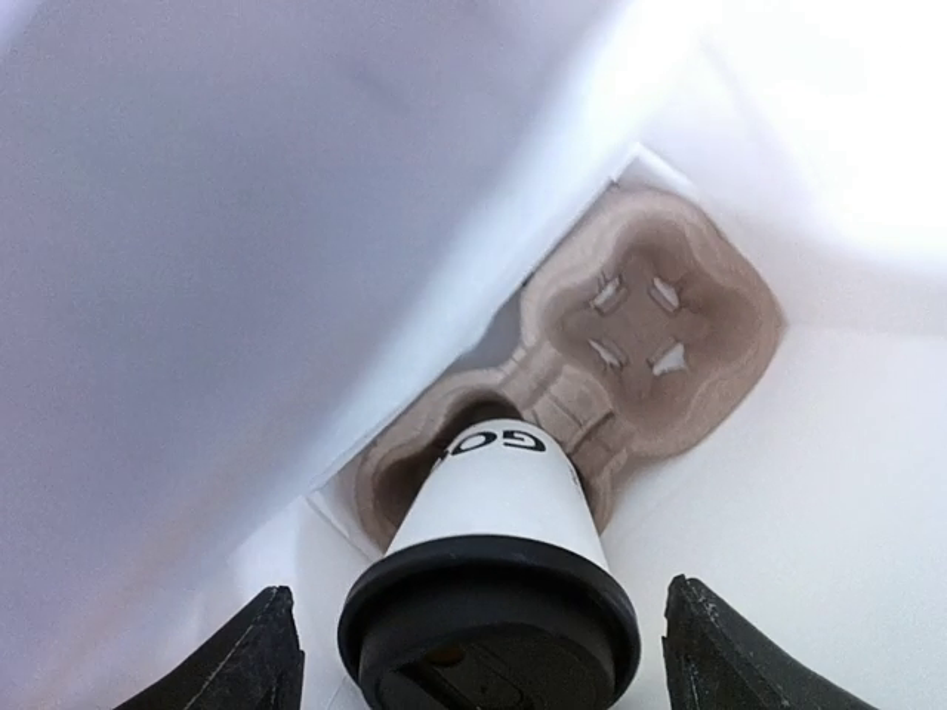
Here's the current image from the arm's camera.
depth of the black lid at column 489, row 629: 9 cm
